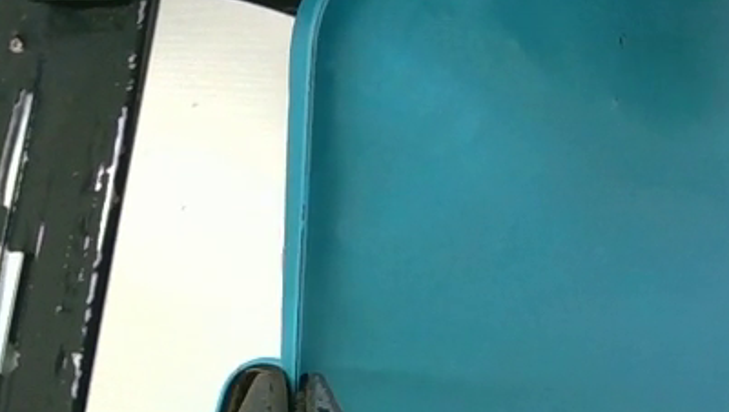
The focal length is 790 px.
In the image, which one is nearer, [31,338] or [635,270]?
[635,270]

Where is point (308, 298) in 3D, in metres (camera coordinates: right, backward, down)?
(-0.011, -0.147, 0.017)

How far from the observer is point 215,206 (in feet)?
1.419

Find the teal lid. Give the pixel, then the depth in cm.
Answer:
(626, 223), 17.3 cm

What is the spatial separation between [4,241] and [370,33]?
0.366 metres

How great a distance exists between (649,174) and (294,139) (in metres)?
0.080

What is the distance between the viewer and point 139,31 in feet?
1.550

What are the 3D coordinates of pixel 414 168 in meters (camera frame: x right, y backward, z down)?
(0.009, -0.151, -0.007)

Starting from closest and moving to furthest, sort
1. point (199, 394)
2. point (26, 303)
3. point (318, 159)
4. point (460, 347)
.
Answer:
point (318, 159) < point (460, 347) < point (199, 394) < point (26, 303)

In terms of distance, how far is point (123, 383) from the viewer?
1.336ft

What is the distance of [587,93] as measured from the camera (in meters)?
0.162

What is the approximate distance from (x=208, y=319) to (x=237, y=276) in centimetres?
2.8

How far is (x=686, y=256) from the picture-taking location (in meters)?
0.181

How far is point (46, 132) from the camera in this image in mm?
458

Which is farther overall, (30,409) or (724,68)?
(30,409)

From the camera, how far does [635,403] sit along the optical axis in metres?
0.186

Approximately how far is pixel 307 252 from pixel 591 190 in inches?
2.46

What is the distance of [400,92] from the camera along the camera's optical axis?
14.7 cm
